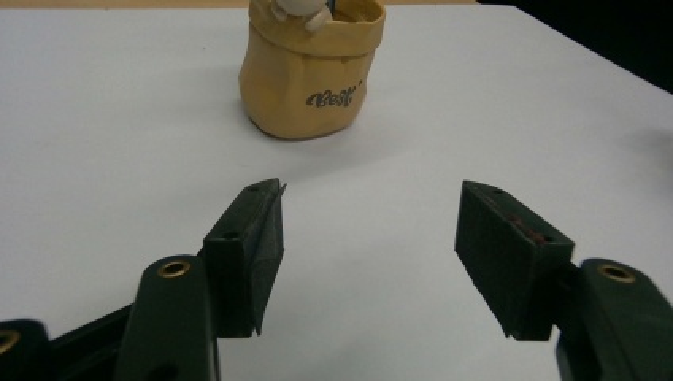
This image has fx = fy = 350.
> How far does the camera sit from the surface at column 649, row 203? A rough figure will do.
273 millimetres
> Estimate the distance between the camera and the holder at column 313, row 67. A rough figure will do.
190 millimetres
> Which has the larger distance to the camera, the surface at column 75, row 334 or the surface at column 569, row 126?
the surface at column 569, row 126
> Estimate how far the surface at column 610, row 91 lies from the holder at column 313, row 67 in the physical scene. A rough figure will do.
422 millimetres
> How far away does the surface at column 499, row 238 sit from the point where this was shot? A rough figure will do.
81 millimetres
> how far is it the surface at column 413, row 242 to the surface at column 569, row 126
A rough figure will do.
252 millimetres
> Which is farther from the spot the photo was taken from, the surface at column 413, row 242 or the surface at column 610, row 91?
the surface at column 610, row 91
